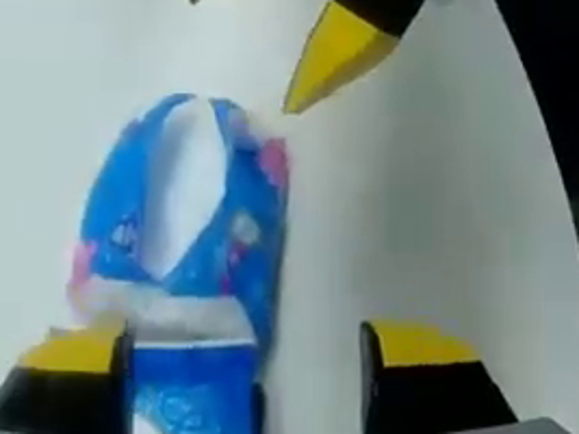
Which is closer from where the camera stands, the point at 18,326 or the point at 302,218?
the point at 18,326

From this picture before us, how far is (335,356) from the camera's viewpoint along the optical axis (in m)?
0.244

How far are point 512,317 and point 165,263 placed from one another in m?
0.213

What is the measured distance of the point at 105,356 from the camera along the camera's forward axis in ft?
0.305

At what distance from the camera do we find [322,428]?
22.4cm

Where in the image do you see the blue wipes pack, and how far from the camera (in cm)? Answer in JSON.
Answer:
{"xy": [191, 324], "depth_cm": 20.4}

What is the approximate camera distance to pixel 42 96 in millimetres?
301

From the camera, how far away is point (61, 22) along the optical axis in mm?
343

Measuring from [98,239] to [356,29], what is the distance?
5.99 inches

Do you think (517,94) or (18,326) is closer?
(18,326)

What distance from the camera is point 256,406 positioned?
19.7 cm

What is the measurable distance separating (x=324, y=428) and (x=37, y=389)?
0.178m

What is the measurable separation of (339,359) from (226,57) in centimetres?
23.9

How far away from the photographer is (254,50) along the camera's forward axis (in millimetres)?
351

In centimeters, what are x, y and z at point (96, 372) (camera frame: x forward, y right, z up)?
(8.7, -3.9, -3.4)

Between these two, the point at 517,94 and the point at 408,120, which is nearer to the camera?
the point at 408,120

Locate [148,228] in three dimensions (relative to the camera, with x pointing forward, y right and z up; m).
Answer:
(0.204, -0.064, -0.007)

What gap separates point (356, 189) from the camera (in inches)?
11.76
